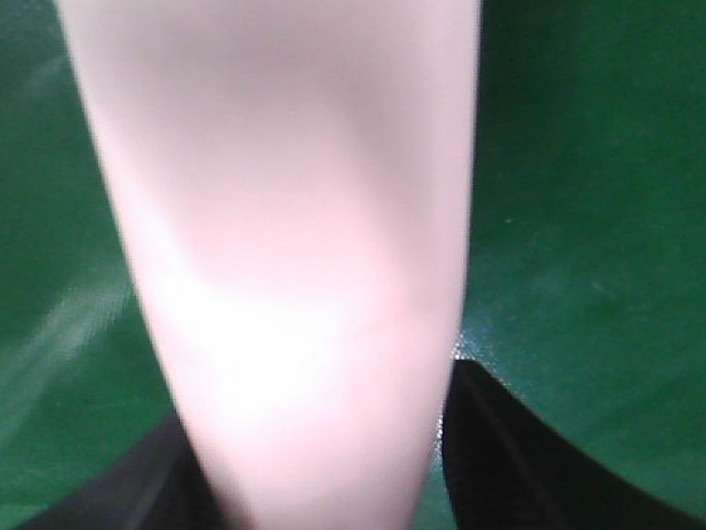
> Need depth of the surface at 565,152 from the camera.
0.123 m.
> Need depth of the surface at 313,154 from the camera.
0.070 m.
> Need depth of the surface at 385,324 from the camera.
0.081 m.
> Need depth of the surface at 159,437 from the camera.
0.089 m.
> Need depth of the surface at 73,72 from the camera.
0.115 m.
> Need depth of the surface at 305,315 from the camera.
0.077 m.
